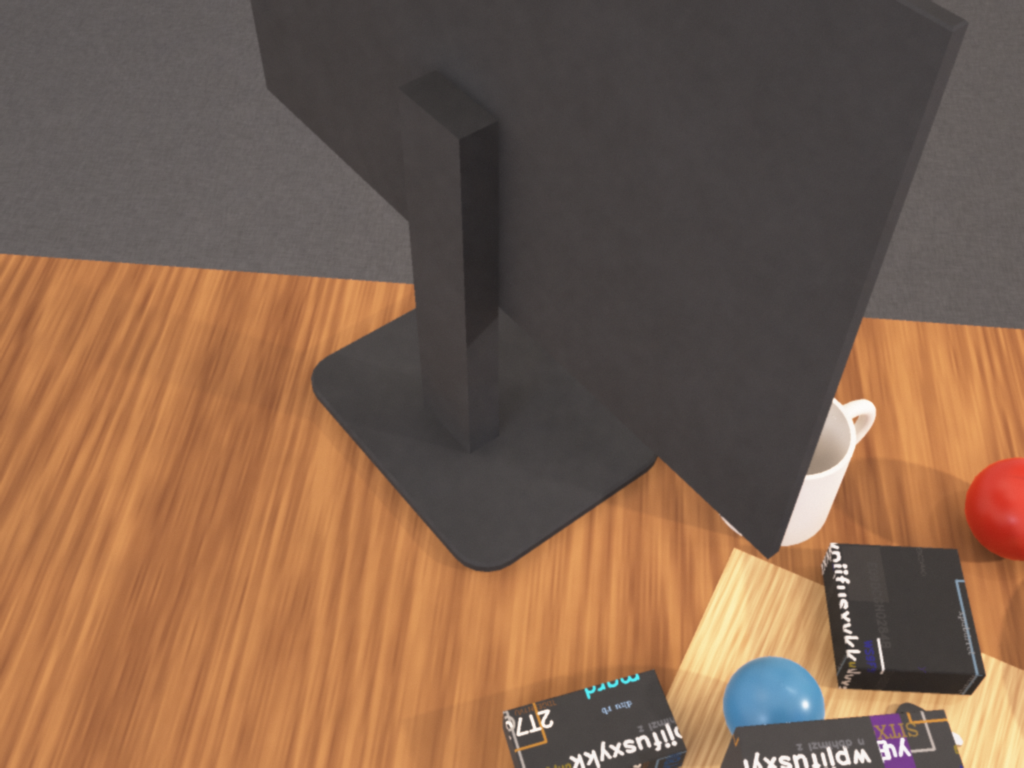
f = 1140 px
Q1. Compare the depth of the monitor @ 611,238 and the box @ 901,619; which is closer to the camera?
(A) the monitor (B) the box
A1. (A) the monitor

Q2. Camera-wise, the surface at 530,527 or the ball @ 771,694, which is closer?
(A) the surface at 530,527 (B) the ball @ 771,694
A2. (B) the ball @ 771,694

Q3. Range to the surface at 679,419?
(A) 41.3 cm (B) 29.1 cm (C) 58.8 cm
A3. (C) 58.8 cm

Q4. the surface at 510,369 further from lens than the surface at 787,660
(A) Yes (B) No
A4. (A) Yes

Q5. Please report the distance between the lens and the surface at 756,542.
(A) 58.5 cm (B) 36.6 cm
A5. (A) 58.5 cm

Q6. Compare the depth of the surface at 305,119 and the surface at 720,439. Which is farther?
(A) the surface at 720,439 (B) the surface at 305,119
A6. (B) the surface at 305,119

